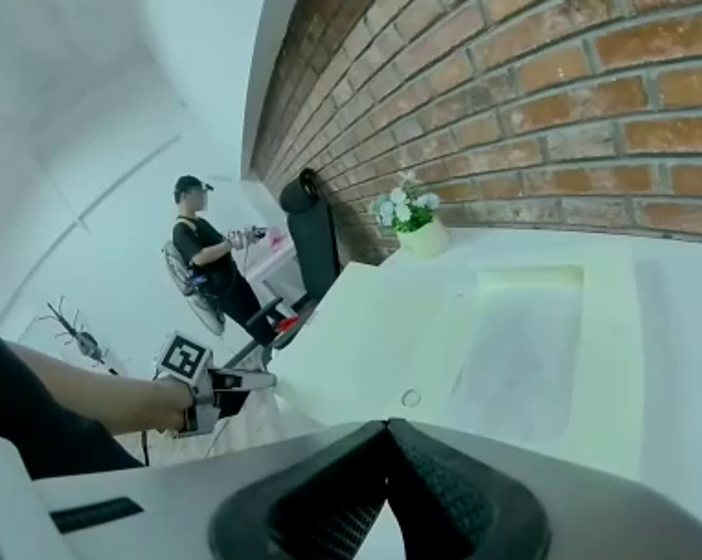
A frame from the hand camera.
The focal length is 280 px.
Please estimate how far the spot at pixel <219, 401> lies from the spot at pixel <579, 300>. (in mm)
569mm
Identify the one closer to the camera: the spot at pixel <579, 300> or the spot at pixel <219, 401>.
The spot at pixel <579, 300>
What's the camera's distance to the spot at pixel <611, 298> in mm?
269mm
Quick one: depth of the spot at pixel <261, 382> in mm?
464mm
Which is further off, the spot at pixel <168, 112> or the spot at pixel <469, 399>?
The spot at pixel <168, 112>
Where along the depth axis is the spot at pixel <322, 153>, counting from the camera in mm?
1078mm
